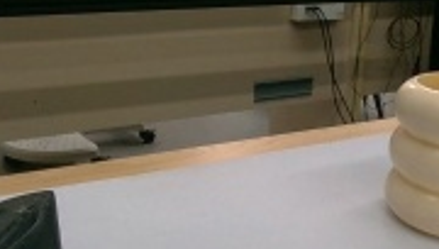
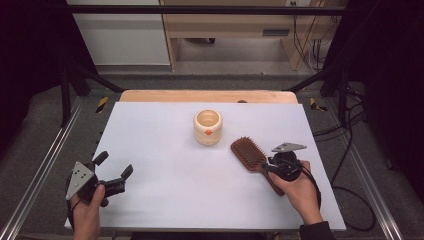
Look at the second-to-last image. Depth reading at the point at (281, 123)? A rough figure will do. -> Depth: 1.9 meters.
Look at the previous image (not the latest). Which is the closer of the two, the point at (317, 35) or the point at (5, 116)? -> The point at (5, 116) is nearer the lens.
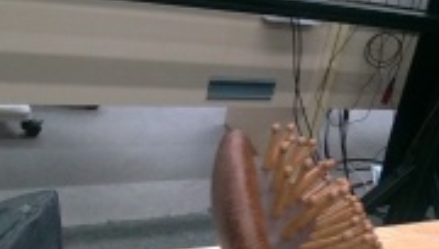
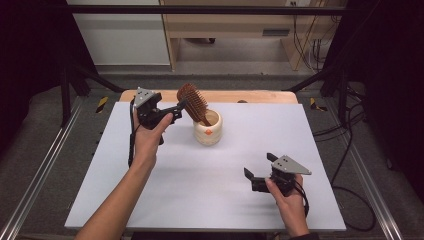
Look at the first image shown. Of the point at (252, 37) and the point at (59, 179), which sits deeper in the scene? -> The point at (252, 37) is further.
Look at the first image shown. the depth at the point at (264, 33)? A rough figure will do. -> I'd say 1.6 meters.
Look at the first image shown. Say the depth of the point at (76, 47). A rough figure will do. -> It's 1.5 meters away.
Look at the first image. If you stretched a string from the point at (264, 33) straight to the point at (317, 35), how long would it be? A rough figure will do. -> Looks like 0.2 meters.
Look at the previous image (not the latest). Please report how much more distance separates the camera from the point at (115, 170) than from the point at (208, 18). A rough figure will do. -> That's about 0.4 meters.
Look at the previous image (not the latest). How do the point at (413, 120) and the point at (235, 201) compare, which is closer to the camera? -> It's the point at (235, 201).
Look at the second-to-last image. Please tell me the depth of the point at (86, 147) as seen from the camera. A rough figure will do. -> I'd say 1.9 meters.
